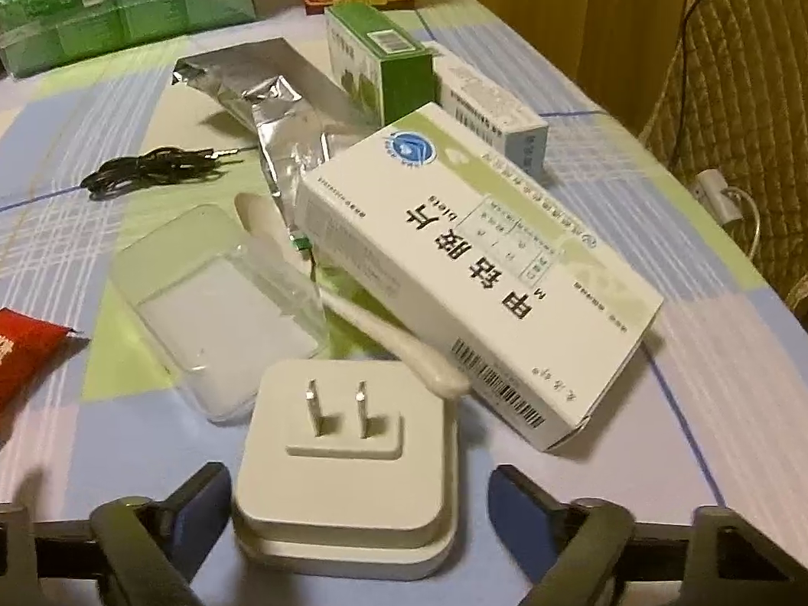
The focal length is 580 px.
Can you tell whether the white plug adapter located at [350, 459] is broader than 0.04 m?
Yes
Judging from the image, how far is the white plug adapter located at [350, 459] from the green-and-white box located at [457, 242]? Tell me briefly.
approx 0.080 m
